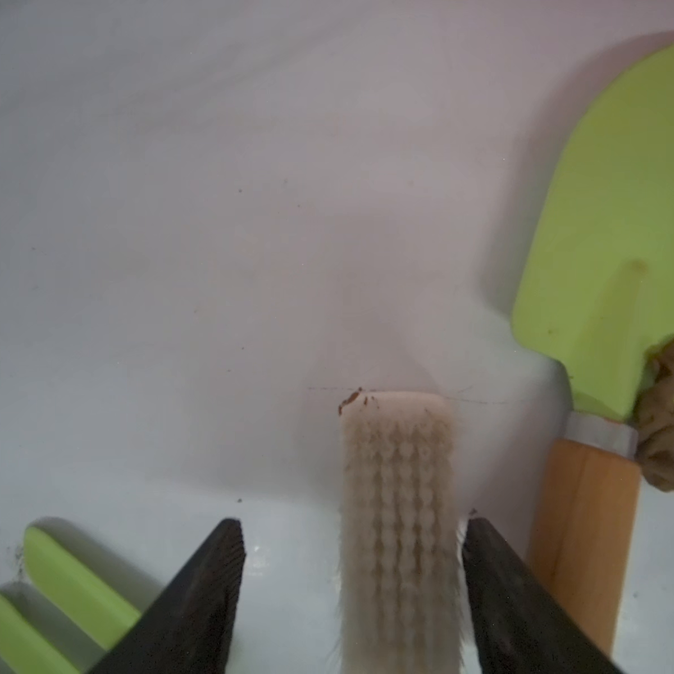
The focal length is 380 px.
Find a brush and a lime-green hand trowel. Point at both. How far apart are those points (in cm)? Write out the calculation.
Brush: pixel (400, 515), depth ≈ 10.0 cm
Lime-green hand trowel: pixel (669, 237), depth ≈ 10.5 cm
Gap across the image ≈ 10.3 cm
Depth gap = 10.5 - 10.0 = 0.5 cm
Straight-line distance = √(gap across the image² + depth gap²) = √(10.3² + 0.5²) = 10.3 cm
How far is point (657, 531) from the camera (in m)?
0.11
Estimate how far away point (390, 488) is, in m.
0.10
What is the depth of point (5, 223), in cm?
12.9
